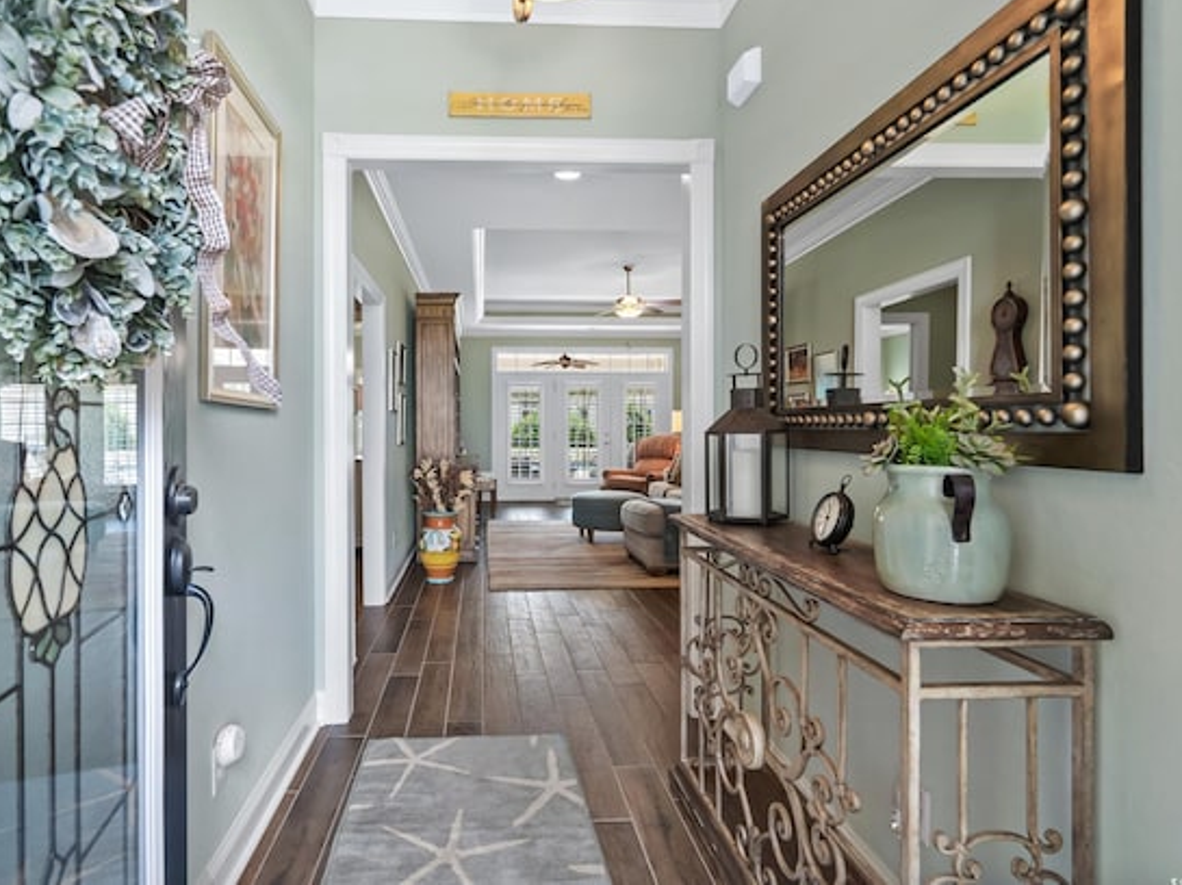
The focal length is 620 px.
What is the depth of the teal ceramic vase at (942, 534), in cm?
99.9
